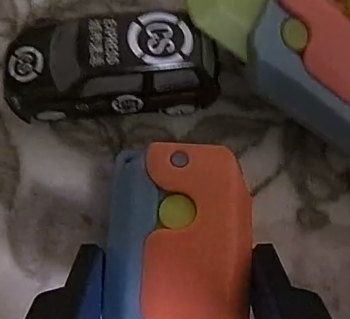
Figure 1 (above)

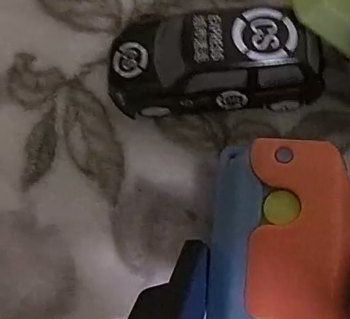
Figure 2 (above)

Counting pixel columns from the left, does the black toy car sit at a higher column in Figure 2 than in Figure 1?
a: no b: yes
b
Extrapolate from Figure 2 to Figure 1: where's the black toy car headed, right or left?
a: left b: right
a
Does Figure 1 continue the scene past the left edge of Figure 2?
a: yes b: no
b
